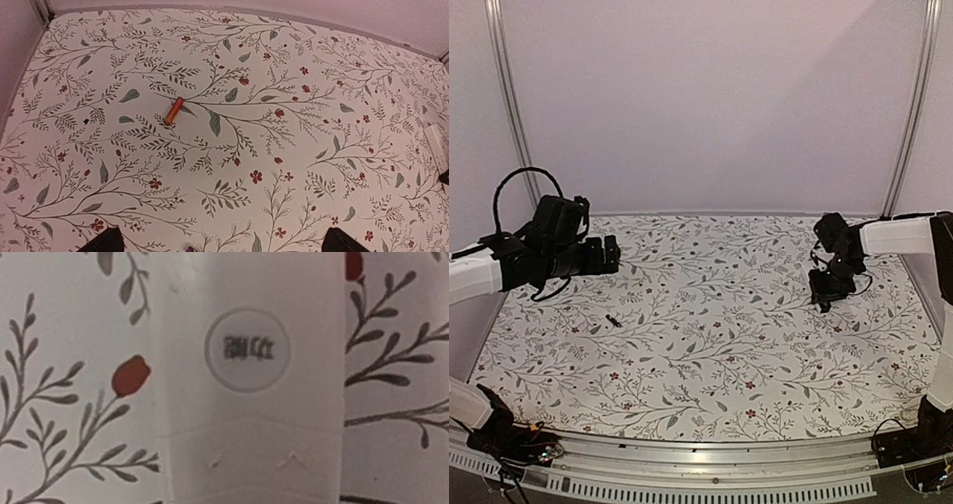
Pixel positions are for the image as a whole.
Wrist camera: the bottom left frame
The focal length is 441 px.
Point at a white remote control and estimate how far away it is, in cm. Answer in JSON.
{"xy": [243, 305], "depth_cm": 6.3}
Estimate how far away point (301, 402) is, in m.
0.065
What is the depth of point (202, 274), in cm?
6.2
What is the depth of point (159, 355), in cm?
6.4
